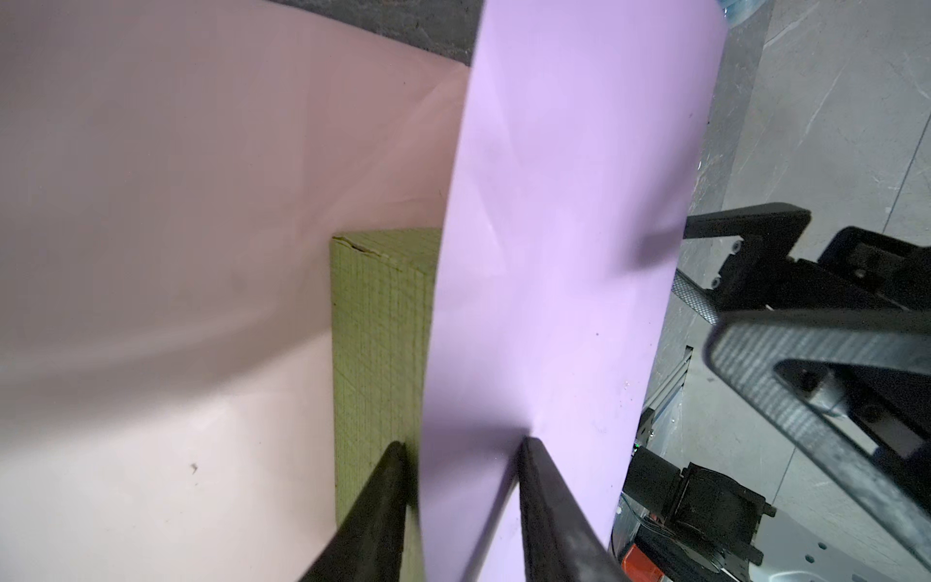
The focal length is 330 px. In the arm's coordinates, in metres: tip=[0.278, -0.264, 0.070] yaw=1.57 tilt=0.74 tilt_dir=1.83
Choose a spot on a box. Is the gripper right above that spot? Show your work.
Box: pixel (377, 352)
Going straight down, the gripper lands at: (462, 464)
Gap right in the picture ≈ -0.011 m
Gap up in the picture ≈ 0.028 m
Picture right, in the arm's axes = (cos(yaw), sin(yaw)) = (cos(1.57), sin(1.57)) = (0.001, 1.000)
Picture up, in the arm's axes = (-sin(yaw), cos(yaw)) = (-1.000, 0.001)
Move = gap right × picture right + gap up × picture up = -0.011 × (0.001, 1.000) + 0.028 × (-1.000, 0.001) = (-0.028, -0.011) m
Goal = tip + move = (0.278, -0.264) + (-0.028, -0.011) = (0.250, -0.275) m
Distance to move = √((-0.028)² + (-0.011)²) = 0.030 m
Lined up (within 0.02 m)? 0.030 ≥ 0.02, so no
